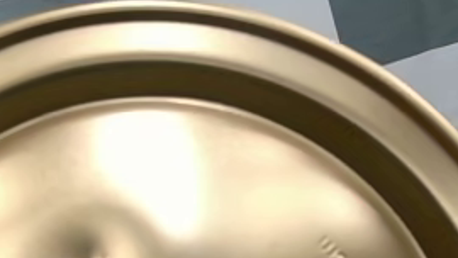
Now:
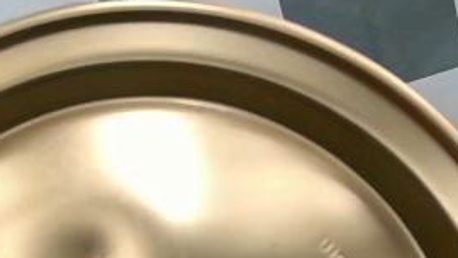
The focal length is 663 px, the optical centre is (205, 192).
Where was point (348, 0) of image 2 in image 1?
out of view
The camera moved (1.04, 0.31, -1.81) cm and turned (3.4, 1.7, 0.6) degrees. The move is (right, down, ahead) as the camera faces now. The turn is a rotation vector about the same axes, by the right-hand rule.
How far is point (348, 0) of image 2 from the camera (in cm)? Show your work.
Match in image 1: out of view, so can't triangulate
Estimated depth: about 60.8 cm
